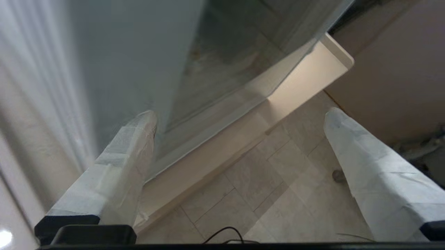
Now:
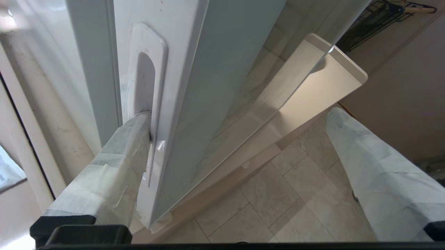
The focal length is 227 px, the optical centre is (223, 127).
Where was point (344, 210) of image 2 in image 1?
[324, 191]
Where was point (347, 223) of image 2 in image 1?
[327, 203]
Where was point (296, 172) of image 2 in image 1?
[279, 156]
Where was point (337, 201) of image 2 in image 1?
[318, 183]
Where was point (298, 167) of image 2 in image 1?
[281, 151]
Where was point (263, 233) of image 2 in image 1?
[248, 216]
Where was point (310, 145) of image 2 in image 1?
[293, 130]
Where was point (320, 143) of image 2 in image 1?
[302, 127]
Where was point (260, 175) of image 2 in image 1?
[245, 160]
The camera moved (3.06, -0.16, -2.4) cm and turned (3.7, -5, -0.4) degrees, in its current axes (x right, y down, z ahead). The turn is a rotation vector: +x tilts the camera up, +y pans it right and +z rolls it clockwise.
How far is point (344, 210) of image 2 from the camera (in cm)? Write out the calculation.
Same point in image 1: (324, 191)
Lens distortion: small
Corrected for the turn = (324, 191) rotated by (-3.7, 5, 0.4) degrees = (351, 211)
Shift in x = 351 - 344 = 7 px, too small to triangulate
Estimated depth ~ 159.0 cm
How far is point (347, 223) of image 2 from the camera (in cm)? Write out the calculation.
Same point in image 1: (327, 203)
Lens distortion: small
Corrected for the turn = (327, 203) rotated by (-3.7, 5, 0.4) degrees = (354, 225)
Shift in x = 354 - 347 = 7 px, too small to triangulate
Estimated depth ~ 154.7 cm
